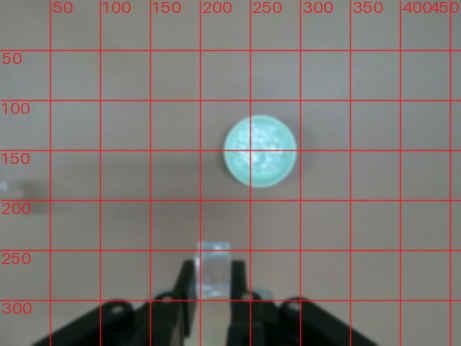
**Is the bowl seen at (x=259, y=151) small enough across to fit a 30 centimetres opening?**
yes

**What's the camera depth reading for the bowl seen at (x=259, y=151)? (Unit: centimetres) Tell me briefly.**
That's 56.4 centimetres.

